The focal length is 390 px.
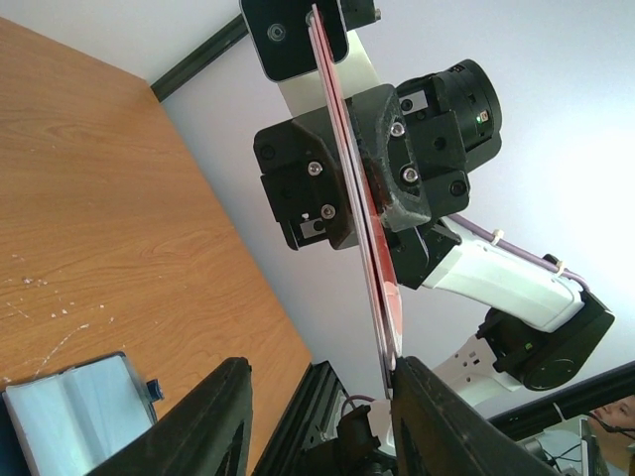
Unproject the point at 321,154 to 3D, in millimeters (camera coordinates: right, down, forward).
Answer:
(3, -34, 155)

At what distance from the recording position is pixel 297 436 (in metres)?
0.61

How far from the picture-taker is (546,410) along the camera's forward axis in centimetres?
76.7

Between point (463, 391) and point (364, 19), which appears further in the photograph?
point (463, 391)

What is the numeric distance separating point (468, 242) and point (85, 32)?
2.272 ft

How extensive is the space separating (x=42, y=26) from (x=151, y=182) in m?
0.28

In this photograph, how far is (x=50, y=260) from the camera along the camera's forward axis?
39.8cm

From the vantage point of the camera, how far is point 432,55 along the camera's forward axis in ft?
2.53

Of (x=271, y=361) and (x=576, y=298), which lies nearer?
(x=576, y=298)

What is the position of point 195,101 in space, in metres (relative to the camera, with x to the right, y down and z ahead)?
(-0.272, -0.316, 0.887)

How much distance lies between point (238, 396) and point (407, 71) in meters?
0.82

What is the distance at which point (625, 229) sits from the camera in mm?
733

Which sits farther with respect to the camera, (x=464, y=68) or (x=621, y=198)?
(x=621, y=198)

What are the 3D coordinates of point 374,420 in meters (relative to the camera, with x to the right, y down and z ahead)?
(0.082, 0.248, 0.527)

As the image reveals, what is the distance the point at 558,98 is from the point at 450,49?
225 millimetres

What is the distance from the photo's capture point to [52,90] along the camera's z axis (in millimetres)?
543

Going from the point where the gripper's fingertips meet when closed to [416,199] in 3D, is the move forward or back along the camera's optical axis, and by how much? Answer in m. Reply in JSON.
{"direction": "forward", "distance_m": 0.069}

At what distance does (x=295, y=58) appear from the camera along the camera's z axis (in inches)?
6.97

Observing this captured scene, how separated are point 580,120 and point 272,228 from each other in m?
0.65

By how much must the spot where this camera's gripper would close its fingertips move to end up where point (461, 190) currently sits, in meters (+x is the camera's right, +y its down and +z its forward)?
(0.071, -0.059, 0.095)

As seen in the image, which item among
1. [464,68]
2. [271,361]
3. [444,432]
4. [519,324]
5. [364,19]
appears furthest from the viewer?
[271,361]

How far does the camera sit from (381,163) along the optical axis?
0.391ft

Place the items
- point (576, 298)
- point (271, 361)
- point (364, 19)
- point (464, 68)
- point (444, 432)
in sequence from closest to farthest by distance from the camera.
point (444, 432) < point (364, 19) < point (464, 68) < point (576, 298) < point (271, 361)

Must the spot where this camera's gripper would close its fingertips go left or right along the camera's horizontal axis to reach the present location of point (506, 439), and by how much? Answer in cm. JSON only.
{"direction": "right", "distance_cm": 2.7}

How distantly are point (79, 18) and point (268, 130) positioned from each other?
624 mm

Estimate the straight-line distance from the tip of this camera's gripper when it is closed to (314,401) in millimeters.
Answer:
689

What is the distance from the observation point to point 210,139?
2.912 feet
